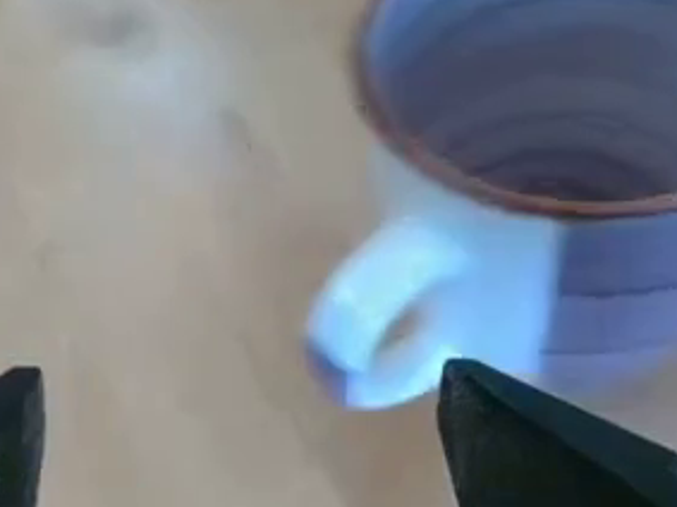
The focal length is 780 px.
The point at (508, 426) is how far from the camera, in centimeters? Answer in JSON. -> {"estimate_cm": 10}
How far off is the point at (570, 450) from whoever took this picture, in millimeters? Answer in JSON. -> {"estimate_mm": 85}
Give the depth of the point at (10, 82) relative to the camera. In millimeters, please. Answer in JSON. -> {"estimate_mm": 334}
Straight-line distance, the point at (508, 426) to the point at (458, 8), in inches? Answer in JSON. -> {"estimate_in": 5}
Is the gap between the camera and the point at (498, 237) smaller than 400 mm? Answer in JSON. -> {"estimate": true}
